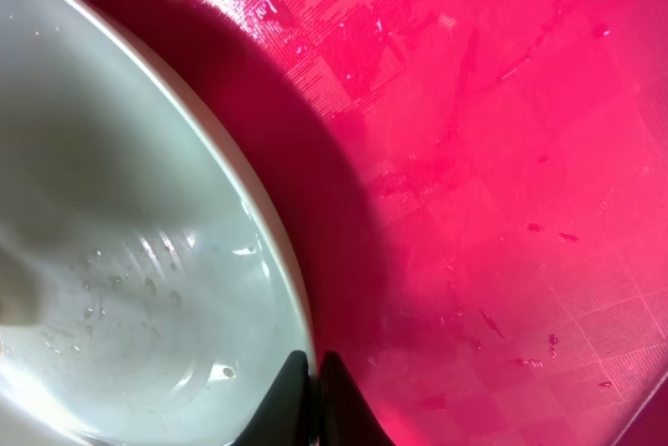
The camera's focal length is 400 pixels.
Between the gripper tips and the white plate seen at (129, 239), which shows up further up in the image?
the white plate seen at (129, 239)

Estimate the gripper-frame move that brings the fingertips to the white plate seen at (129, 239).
left: 48 mm, up: 23 mm, forward: 21 mm

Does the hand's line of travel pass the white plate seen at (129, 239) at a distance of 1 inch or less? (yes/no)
no

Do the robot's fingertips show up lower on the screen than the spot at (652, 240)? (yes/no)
yes

